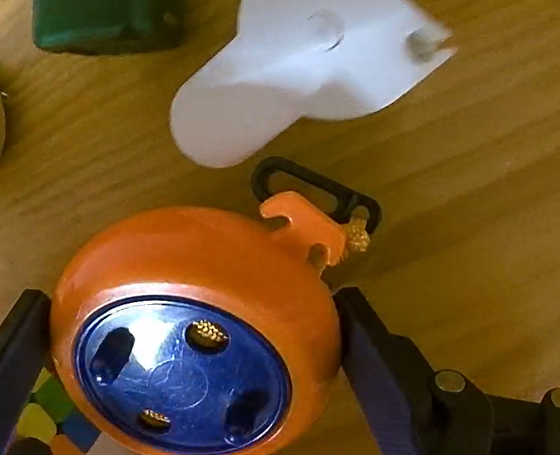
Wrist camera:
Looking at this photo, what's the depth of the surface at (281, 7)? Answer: 105 millimeters.
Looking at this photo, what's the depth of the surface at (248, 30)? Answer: 108 millimeters.
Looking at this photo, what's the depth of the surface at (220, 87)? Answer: 116 millimeters.
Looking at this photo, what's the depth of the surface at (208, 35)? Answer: 126 millimeters.
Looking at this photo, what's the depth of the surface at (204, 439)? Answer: 103 millimeters.
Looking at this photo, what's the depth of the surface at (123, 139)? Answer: 139 millimeters.
